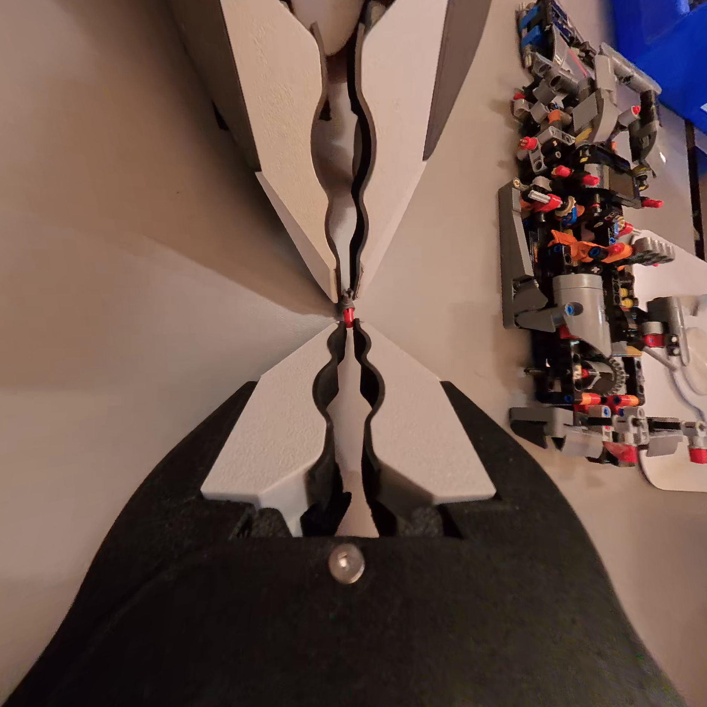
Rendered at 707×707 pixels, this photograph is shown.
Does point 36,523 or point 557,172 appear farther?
point 557,172

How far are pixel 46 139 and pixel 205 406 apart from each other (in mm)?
123

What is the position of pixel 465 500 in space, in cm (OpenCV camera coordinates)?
(2.3, 3.1, 6.3)

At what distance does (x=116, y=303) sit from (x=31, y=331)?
28 millimetres

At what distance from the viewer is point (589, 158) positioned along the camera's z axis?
0.193m

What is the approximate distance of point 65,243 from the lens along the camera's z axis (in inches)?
4.64

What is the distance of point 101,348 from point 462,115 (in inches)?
10.17

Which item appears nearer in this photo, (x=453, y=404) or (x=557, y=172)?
(x=453, y=404)

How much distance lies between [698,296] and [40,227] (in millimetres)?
499

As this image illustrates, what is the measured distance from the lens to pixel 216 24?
0.083 meters

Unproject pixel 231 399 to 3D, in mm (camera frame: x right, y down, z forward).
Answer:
(-35, 13, 87)

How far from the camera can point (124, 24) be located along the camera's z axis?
13.5 cm

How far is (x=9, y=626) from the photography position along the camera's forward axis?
0.099m

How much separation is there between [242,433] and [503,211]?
22.3cm

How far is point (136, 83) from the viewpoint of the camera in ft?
0.441

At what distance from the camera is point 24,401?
0.353 feet

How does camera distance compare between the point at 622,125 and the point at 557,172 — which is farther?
the point at 622,125

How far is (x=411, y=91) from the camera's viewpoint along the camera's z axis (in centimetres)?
9.9

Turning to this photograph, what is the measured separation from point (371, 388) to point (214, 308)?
0.082 m

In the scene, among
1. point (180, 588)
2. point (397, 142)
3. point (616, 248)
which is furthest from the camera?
point (616, 248)

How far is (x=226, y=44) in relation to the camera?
3.38 inches

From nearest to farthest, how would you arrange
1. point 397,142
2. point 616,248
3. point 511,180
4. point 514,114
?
point 397,142 → point 616,248 → point 511,180 → point 514,114

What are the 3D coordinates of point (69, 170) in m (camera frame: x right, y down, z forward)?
(-0.115, -0.073, 0.121)
